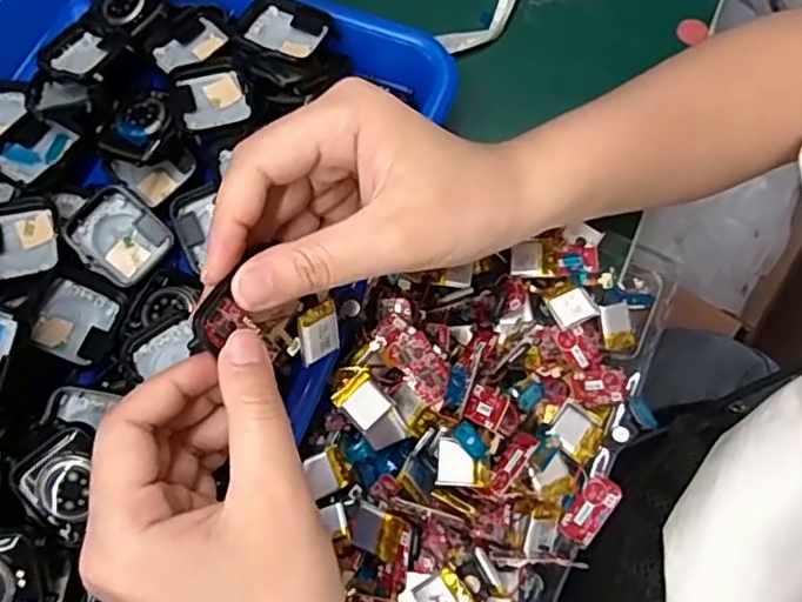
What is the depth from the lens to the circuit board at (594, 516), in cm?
28.5
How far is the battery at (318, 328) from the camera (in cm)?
24.8
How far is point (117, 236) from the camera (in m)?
0.315
